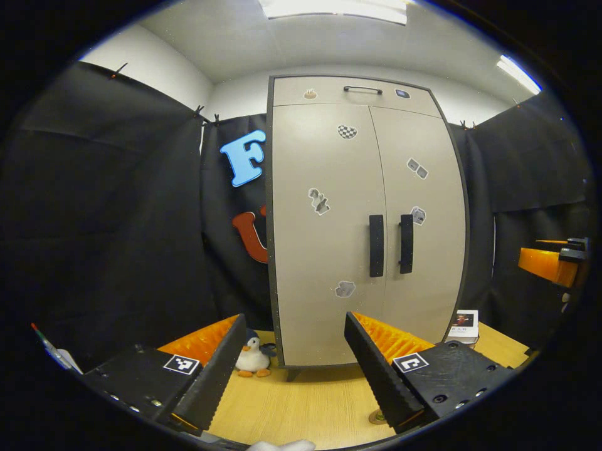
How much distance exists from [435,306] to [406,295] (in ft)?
0.38

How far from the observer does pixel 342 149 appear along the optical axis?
0.42 metres

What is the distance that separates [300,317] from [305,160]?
0.41 metres

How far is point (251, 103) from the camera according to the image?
4.259 ft

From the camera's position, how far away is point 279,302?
0.44m

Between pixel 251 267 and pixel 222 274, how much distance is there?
17.5cm

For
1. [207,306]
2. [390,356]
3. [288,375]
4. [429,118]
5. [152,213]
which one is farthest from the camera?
[207,306]

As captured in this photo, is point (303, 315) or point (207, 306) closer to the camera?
point (303, 315)

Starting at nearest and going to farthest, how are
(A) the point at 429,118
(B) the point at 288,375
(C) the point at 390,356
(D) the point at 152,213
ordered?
(C) the point at 390,356 < (A) the point at 429,118 < (B) the point at 288,375 < (D) the point at 152,213

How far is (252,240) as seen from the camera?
1.02 meters

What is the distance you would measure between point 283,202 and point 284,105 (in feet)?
0.93

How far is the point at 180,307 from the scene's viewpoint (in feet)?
2.47

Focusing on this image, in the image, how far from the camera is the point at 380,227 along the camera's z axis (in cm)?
41.3

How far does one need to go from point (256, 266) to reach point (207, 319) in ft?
1.51

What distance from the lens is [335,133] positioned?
42.1cm

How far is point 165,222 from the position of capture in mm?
734

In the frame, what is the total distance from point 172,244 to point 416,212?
0.92m

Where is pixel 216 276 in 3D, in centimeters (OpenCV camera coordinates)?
(-46.9, 32.1, 102.7)

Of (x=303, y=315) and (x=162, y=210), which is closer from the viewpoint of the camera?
(x=303, y=315)

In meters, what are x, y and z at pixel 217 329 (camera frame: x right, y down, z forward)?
(-0.054, 0.077, 0.107)

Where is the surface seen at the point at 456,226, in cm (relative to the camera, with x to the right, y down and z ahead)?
(40.2, 0.0, 40.9)

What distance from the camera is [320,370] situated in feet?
1.70

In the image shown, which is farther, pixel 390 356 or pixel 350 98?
pixel 350 98
